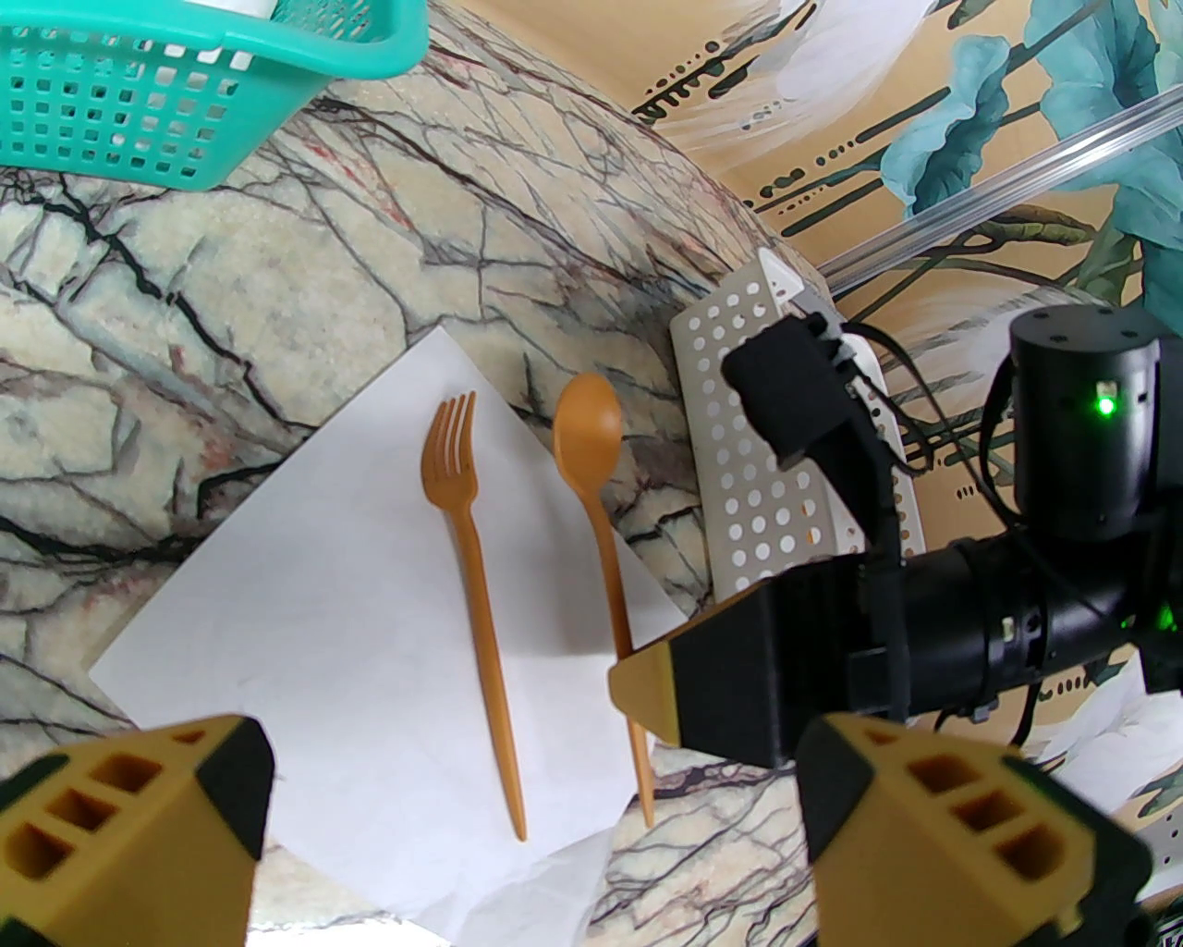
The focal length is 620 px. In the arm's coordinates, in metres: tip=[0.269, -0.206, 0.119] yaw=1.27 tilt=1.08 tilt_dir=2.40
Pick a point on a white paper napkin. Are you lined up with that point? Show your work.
White paper napkin: at (325, 648)
Going straight down, the gripper lands at: (288, 725)
Error right in the image ≈ 0.012 m
Error up in the image ≈ 0.027 m
Image right, in the arm's axes = (cos(yaw), sin(yaw)) = (cos(1.27), sin(1.27)) = (0.296, 0.955)
Image up, in the arm's axes = (-sin(yaw), cos(yaw)) = (-0.955, 0.296)
Move = error right × image right + error up × image up = 0.012 × (0.296, 0.955) + 0.027 × (-0.955, 0.296) = (-0.022, 0.019) m
Goal = tip + move = (0.269, -0.206) + (-0.022, 0.019) = (0.247, -0.187) m
Length of the move = √((-0.022)² + 0.019²) = 0.029 m
Lined up (within 0.02 m)? 0.029 ≥ 0.02, so no
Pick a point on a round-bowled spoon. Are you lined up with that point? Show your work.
Round-bowled spoon: at (585, 432)
Going straight down, the gripper lands at: (288, 725)
Error right in the image ≈ 0.079 m
Error up in the image ≈ 0.104 m
Image right, in the arm's axes = (cos(yaw), sin(yaw)) = (cos(1.27), sin(1.27)) = (0.296, 0.955)
Image up, in the arm's axes = (-sin(yaw), cos(yaw)) = (-0.955, 0.296)
Move = error right × image right + error up × image up = 0.079 × (0.296, 0.955) + 0.104 × (-0.955, 0.296) = (-0.076, 0.106) m
Goal = tip + move = (0.269, -0.206) + (-0.076, 0.106) = (0.193, -0.100) m
Length of the move = √((-0.076)² + 0.106²) = 0.130 m
Lined up (within 0.02 m)? 0.130 ≥ 0.02, so no
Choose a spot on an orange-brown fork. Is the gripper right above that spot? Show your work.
Orange-brown fork: at (463, 519)
Going straight down, the gripper lands at: (288, 725)
Error right in the image ≈ 0.058 m
Error up in the image ≈ 0.080 m
Image right, in the arm's axes = (cos(yaw), sin(yaw)) = (cos(1.27), sin(1.27)) = (0.296, 0.955)
Image up, in the arm's axes = (-sin(yaw), cos(yaw)) = (-0.955, 0.296)
Move = error right × image right + error up × image up = 0.058 × (0.296, 0.955) + 0.080 × (-0.955, 0.296) = (-0.059, 0.079) m
Goal = tip + move = (0.269, -0.206) + (-0.059, 0.079) = (0.210, -0.127) m
Length of the move = √((-0.059)² + 0.079²) = 0.099 m
Lined up (within 0.02 m)? 0.099 ≥ 0.02, so no
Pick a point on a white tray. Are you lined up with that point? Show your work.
White tray: at (759, 479)
Going straight down, the gripper lands at: (288, 725)
Error right in the image ≈ 0.220 m
Error up in the image ≈ 0.126 m
Image right, in the arm's axes = (cos(yaw), sin(yaw)) = (cos(1.27), sin(1.27)) = (0.296, 0.955)
Image up, in the arm's axes = (-sin(yaw), cos(yaw)) = (-0.955, 0.296)
Move = error right × image right + error up × image up = 0.220 × (0.296, 0.955) + 0.126 × (-0.955, 0.296) = (-0.055, 0.247) m
Goal = tip + move = (0.269, -0.206) + (-0.055, 0.247) = (0.214, 0.041) m
Length of the move = √((-0.055)² + 0.247²) = 0.253 m
Lined up (within 0.02 m)? 0.253 ≥ 0.02, so no
